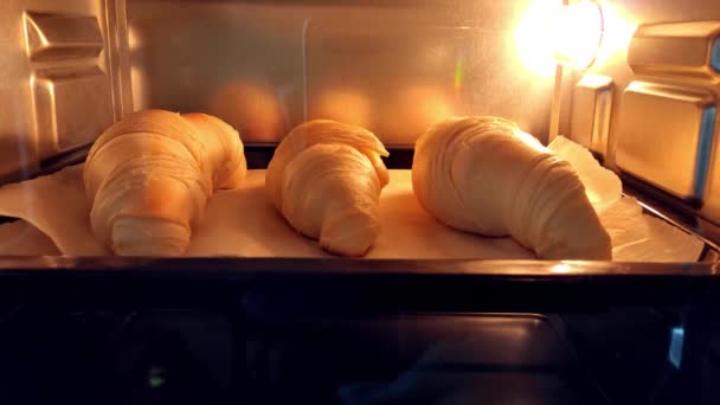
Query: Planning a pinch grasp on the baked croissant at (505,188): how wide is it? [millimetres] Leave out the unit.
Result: 60
